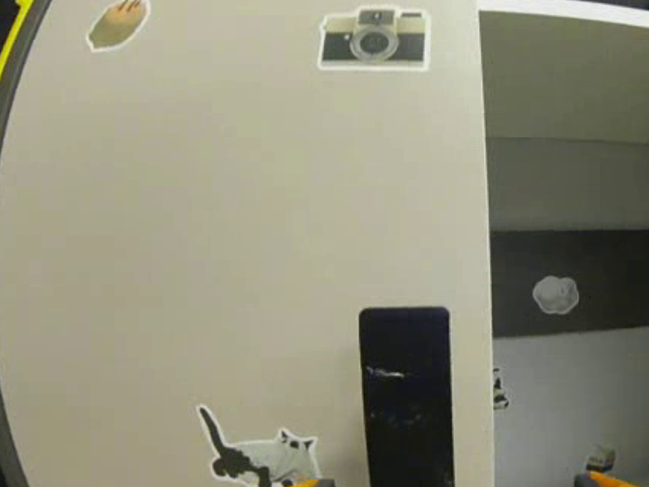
### The cat located at (257, 454) — depth? Use cm.
approx. 17.8 cm

### Looking at this photo, is the spot at (565, 261) or the white shelf located at (625, 57) farther from where the picture was taken?
the spot at (565, 261)

### As seen in the photo, which lies farther from the camera: the spot at (468, 449) or the spot at (208, 25)?
the spot at (208, 25)

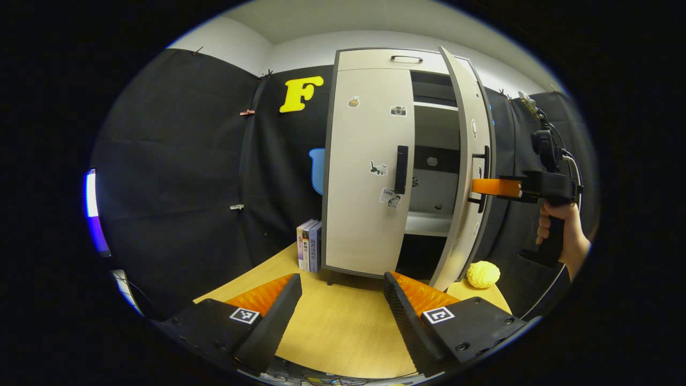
### The wooden tabletop located at (332, 316) — depth? Use cm.
approx. 44.5 cm

### Looking at this photo, is the shoe cabinet located at (374, 161) or the spot at (288, 181) farther from where the picture was taken?
the spot at (288, 181)

### As seen in the photo, which lies farther from the camera: the spot at (413, 179) or the spot at (294, 223)?
the spot at (294, 223)

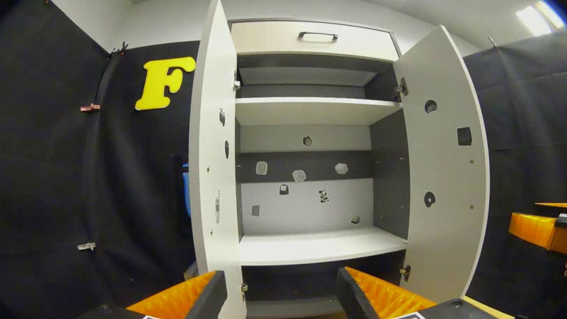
### The spot at (453, 231) — depth? Use cm.
approx. 32.6 cm

### Looking at this photo, is the spot at (424, 253) or the shoe cabinet located at (315, 145) farther from where the picture was taken?
the shoe cabinet located at (315, 145)

### As seen in the photo, which lies farther from the camera: the spot at (236, 39) or the spot at (159, 90)?
the spot at (159, 90)

